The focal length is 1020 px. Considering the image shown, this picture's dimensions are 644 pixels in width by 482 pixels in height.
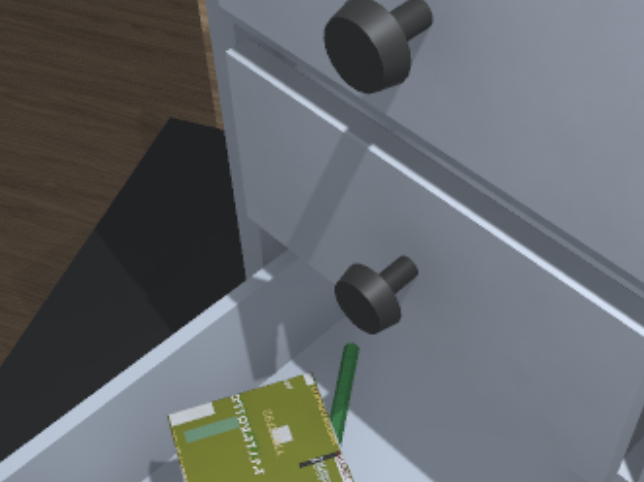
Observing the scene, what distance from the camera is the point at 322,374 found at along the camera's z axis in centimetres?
55.1

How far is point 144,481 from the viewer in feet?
1.687

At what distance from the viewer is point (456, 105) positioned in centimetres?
30.9

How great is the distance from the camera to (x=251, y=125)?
1.368 ft

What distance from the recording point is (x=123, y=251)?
2.615 ft
